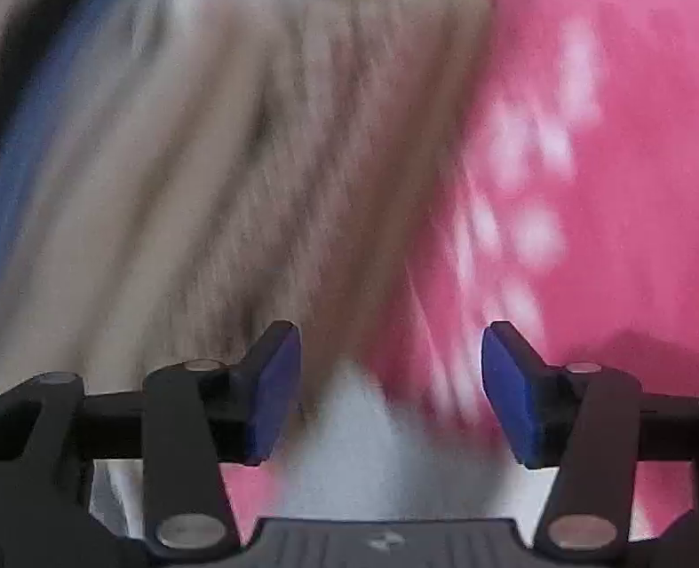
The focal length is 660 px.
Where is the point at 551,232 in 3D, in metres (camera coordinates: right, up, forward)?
(0.059, 0.014, 0.188)

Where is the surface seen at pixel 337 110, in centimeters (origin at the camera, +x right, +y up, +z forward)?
(-0.5, 6.2, 23.1)

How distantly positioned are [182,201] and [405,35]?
0.104 metres

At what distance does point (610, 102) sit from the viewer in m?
0.177

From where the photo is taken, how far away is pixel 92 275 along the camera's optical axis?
0.754 feet

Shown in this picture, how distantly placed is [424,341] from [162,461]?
0.549ft

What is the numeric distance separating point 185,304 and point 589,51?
0.549 feet

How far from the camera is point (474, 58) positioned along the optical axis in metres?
0.256

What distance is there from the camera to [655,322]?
0.143 metres

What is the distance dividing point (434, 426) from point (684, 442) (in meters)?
0.133

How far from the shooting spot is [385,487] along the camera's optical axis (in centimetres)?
22.7

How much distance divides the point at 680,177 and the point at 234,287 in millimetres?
158

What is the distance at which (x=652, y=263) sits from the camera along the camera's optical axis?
0.148m

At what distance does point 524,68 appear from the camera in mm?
225

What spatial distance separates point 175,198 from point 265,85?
5.3 centimetres

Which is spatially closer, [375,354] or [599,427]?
[599,427]

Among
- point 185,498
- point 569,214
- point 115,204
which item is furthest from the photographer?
point 115,204

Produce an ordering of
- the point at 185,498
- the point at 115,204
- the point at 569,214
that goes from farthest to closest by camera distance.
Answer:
the point at 115,204 → the point at 569,214 → the point at 185,498

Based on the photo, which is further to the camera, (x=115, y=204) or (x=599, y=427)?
(x=115, y=204)

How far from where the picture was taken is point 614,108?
175 millimetres

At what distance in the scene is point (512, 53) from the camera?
9.29 inches

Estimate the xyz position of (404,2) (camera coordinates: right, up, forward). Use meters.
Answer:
(0.021, 0.111, 0.245)

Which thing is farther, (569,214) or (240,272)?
(240,272)
